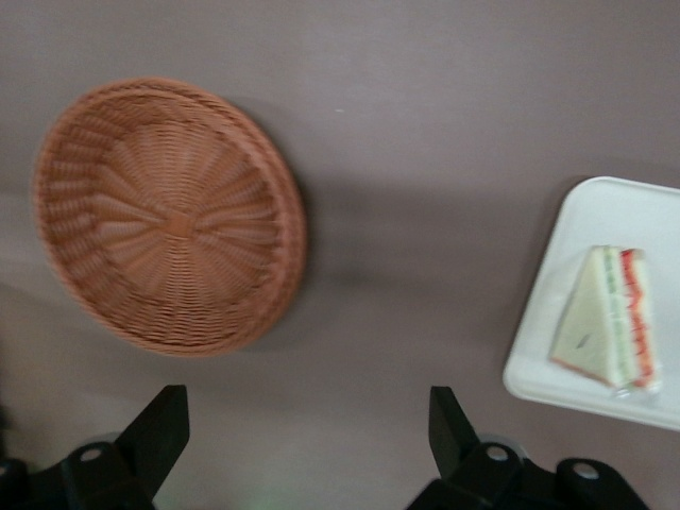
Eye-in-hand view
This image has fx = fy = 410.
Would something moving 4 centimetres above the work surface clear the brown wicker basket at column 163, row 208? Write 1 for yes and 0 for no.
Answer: 0
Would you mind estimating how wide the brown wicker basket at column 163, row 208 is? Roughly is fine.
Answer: 29 centimetres.
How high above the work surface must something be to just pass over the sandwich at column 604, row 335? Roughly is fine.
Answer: 11 centimetres.
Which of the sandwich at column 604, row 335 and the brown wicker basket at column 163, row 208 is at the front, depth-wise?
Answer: The sandwich.
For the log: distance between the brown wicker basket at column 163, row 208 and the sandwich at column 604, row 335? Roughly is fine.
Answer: 47 centimetres.
